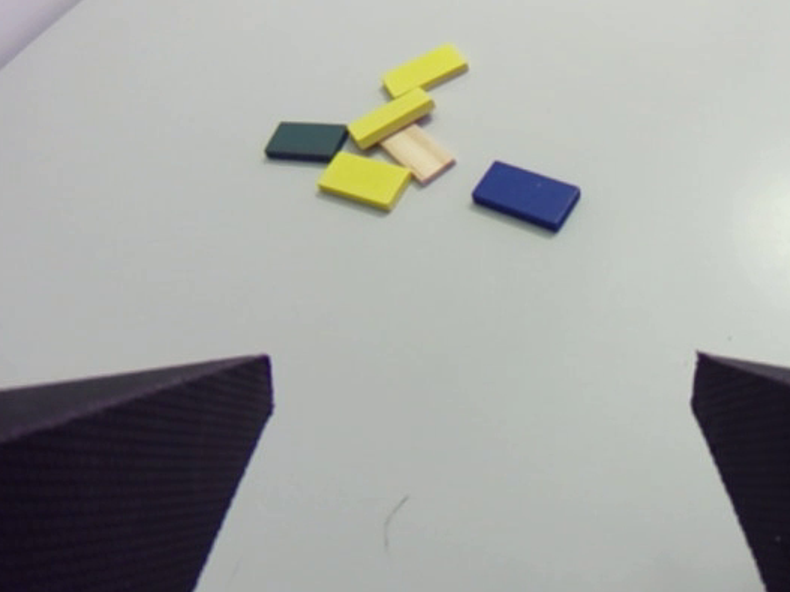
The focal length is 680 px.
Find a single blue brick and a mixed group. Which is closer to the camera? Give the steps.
Single blue brick: at (523, 197), depth ≈ 28.3 cm
Mixed group: at (378, 135), depth ≈ 32.1 cm
Depths: 28.3 < 32.1
Closer to the camera: single blue brick
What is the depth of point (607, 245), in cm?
26.8
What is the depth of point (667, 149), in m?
0.291
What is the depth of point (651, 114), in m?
0.306
